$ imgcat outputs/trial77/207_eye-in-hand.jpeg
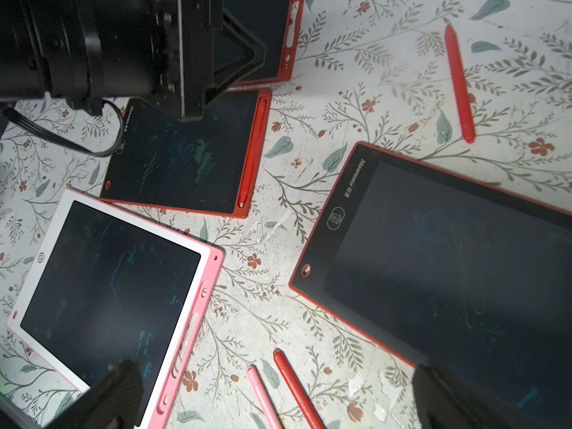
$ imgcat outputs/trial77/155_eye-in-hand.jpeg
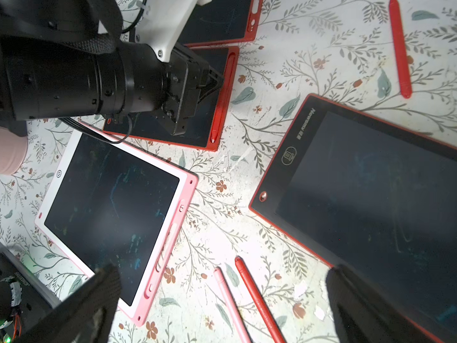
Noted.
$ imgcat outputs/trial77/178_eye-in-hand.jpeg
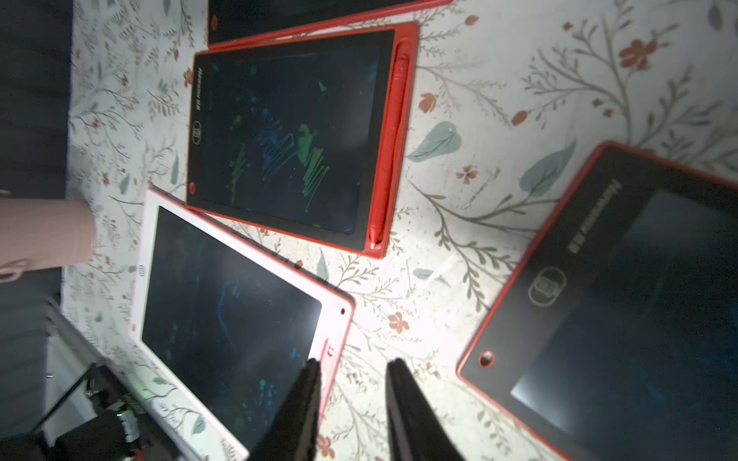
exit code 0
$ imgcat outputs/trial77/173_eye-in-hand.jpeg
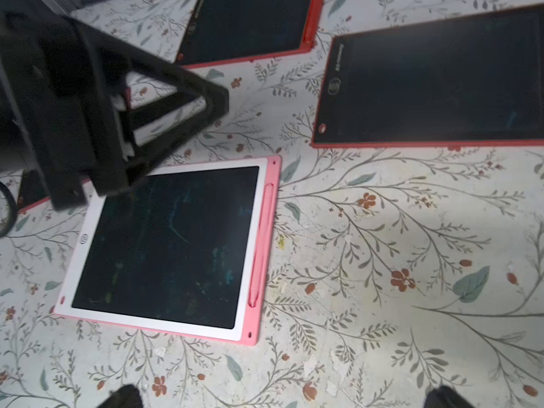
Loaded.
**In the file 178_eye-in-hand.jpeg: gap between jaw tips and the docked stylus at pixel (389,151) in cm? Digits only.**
12.5

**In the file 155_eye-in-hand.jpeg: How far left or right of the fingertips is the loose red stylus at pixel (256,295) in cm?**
right 3.0

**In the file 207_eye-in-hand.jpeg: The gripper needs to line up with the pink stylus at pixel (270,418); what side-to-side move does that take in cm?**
left 1.1

